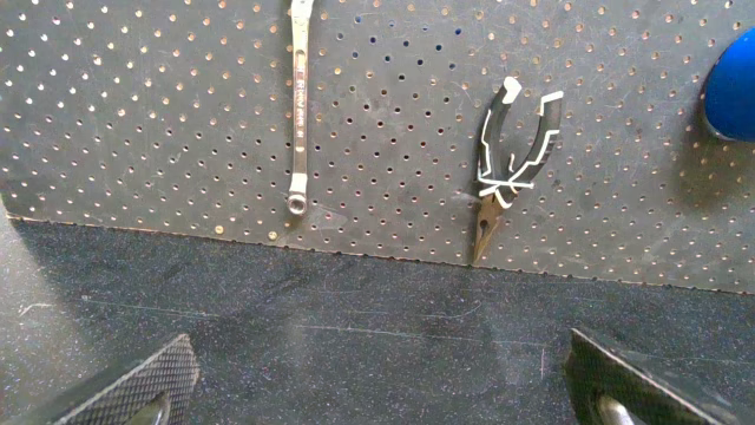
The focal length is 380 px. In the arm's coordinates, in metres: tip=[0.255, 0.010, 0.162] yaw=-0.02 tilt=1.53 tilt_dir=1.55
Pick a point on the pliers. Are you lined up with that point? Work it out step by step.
Pliers: at (491, 136)
Where the gripper would land if lowered straight down: below the image
Offset right in the image ~ 0.087 m
Offset up in the image ~ 0.251 m
Image right, in the arm's axes = (cos(yaw), sin(yaw)) = (cos(-0.02), sin(-0.02)) = (1.000, -0.020)
Image up, in the arm's axes = (-sin(yaw), cos(yaw)) = (0.020, 1.000)
Move = offset right * image right + offset up * image up = 0.087 * (1.000, -0.020) + 0.251 * (0.020, 1.000) = (0.092, 0.249) m
New position = tip + move = (0.255, 0.010) + (0.092, 0.249) = (0.347, 0.259) m
Distance to move = sqrt(0.092**2 + 0.249**2) = 0.265 m
Lined up (within 0.02 m)? 0.265 >= 0.02, so no
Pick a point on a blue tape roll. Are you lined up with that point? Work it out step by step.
Blue tape roll: at (730, 71)
Where the gripper would land if lowered straight down: below the image
Offset right in the image ~ 0.253 m
Offset up in the image ~ 0.257 m
Image right, in the arm's axes = (cos(yaw), sin(yaw)) = (cos(-0.02), sin(-0.02)) = (1.000, -0.020)
Image up, in the arm's axes = (-sin(yaw), cos(yaw)) = (0.020, 1.000)
Move = offset right * image right + offset up * image up = 0.253 * (1.000, -0.020) + 0.257 * (0.020, 1.000) = (0.258, 0.252) m
New position = tip + move = (0.255, 0.010) + (0.258, 0.252) = (0.513, 0.262) m
Distance to move = sqrt(0.258**2 + 0.252**2) = 0.361 m
Lined up (within 0.02 m)? 0.361 >= 0.02, so no
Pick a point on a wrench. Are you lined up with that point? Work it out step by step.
Wrench: at (300, 106)
Where the gripper would land if lowered straight down: below the image
Offset right in the image ~ -0.073 m
Offset up in the image ~ 0.244 m
Image right, in the arm's axes = (cos(yaw), sin(yaw)) = (cos(-0.02), sin(-0.02)) = (1.000, -0.020)
Image up, in the arm's axes = (-sin(yaw), cos(yaw)) = (0.020, 1.000)
Move = offset right * image right + offset up * image up = -0.073 * (1.000, -0.020) + 0.244 * (0.020, 1.000) = (-0.068, 0.245) m
New position = tip + move = (0.255, 0.010) + (-0.068, 0.245) = (0.187, 0.255) m
Distance to move = sqrt((-0.068)**2 + 0.245**2) = 0.254 m
Lined up (within 0.02 m)? 0.254 >= 0.02, so no
